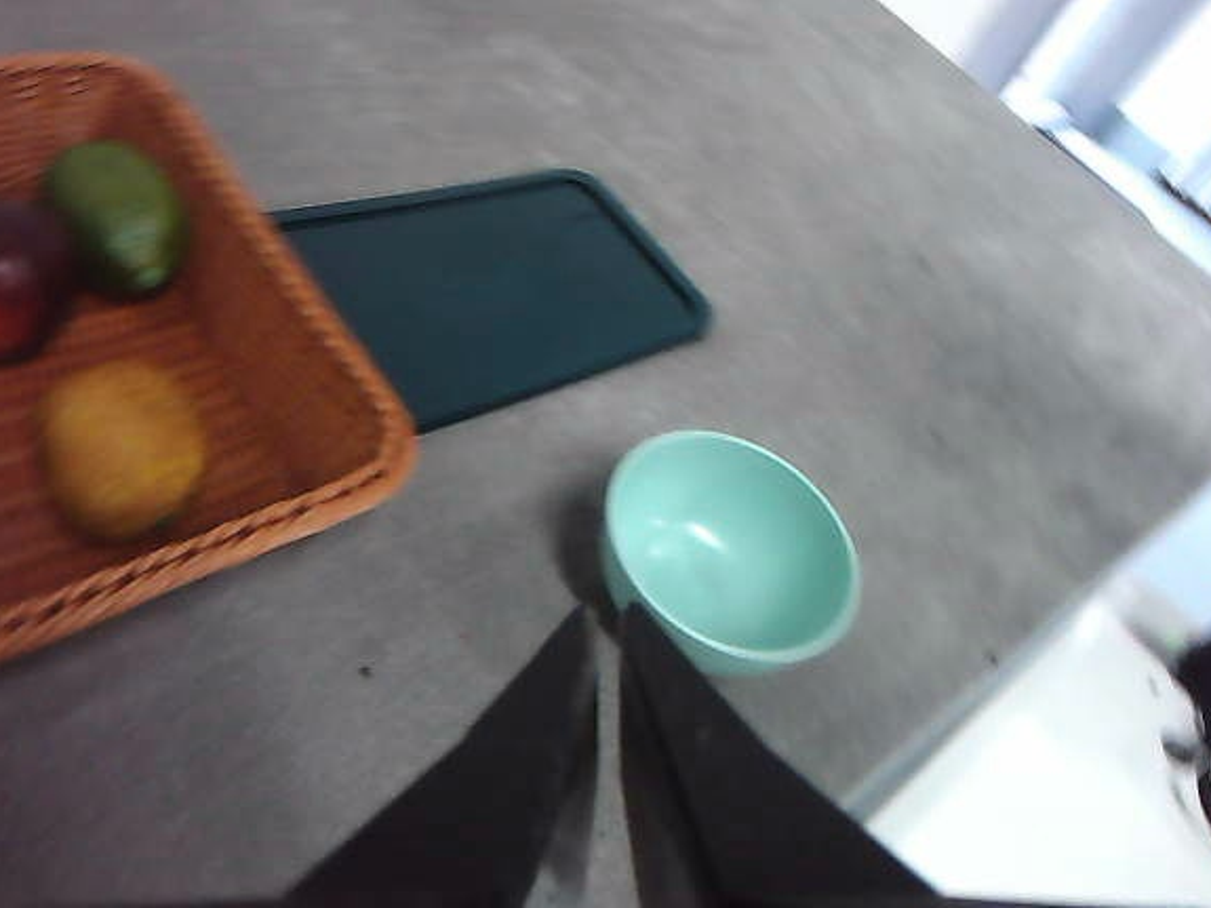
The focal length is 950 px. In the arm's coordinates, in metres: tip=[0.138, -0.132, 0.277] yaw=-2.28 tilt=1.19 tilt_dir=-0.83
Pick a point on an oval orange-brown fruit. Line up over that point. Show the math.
Oval orange-brown fruit: pixel (121, 449)
Where the gripper would land: below the picture
Error right in the picture ≈ -0.130 m
Error up in the picture ≈ 0.177 m
Picture right, in the arm's axes = (cos(yaw), sin(yaw)) = (cos(-2.28), sin(-2.28)) = (-0.651, -0.759)
Picture up, in the arm's axes = (-sin(yaw), cos(yaw)) = (0.759, -0.651)
Move = error right · picture right + error up · picture up = -0.130 · (-0.651, -0.759) + 0.177 · (0.759, -0.651) = (0.219, -0.017) m
New position = tip + move = (0.138, -0.132) + (0.219, -0.017) = (0.357, -0.149) m
Length of the move = √(0.219² + (-0.017)²) = 0.220 m
Lined up already (within 0.02 m)? 0.220 ≥ 0.02, so no
